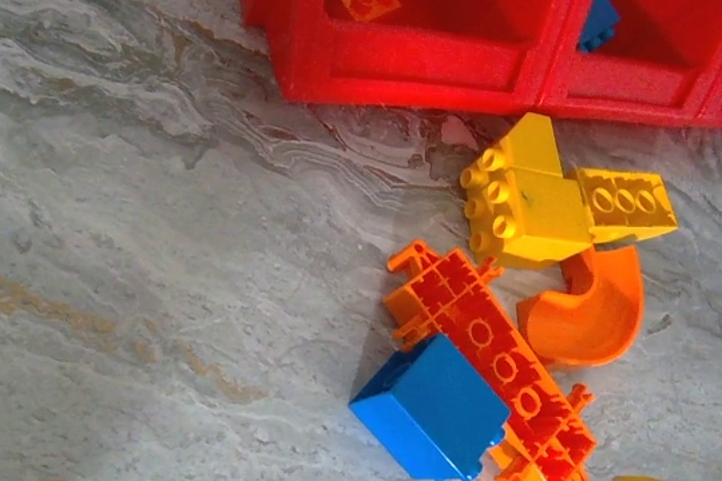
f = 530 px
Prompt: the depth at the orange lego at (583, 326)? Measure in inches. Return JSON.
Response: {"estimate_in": 9.3}

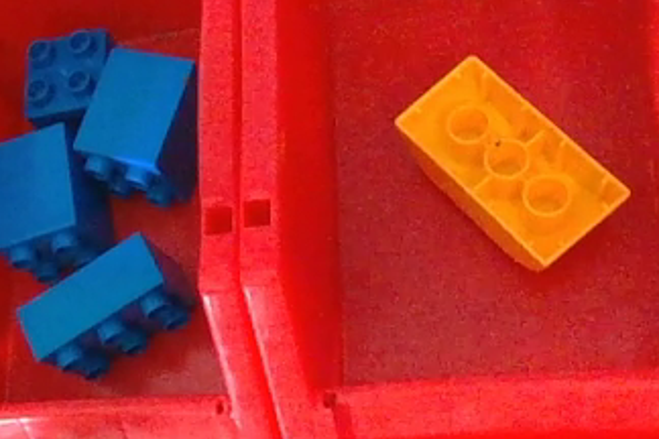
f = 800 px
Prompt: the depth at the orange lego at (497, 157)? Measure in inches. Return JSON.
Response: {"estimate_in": 9.2}

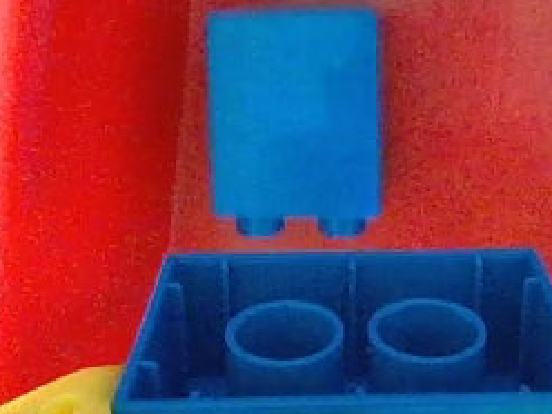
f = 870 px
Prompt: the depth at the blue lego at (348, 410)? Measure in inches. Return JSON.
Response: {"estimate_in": 3.0}

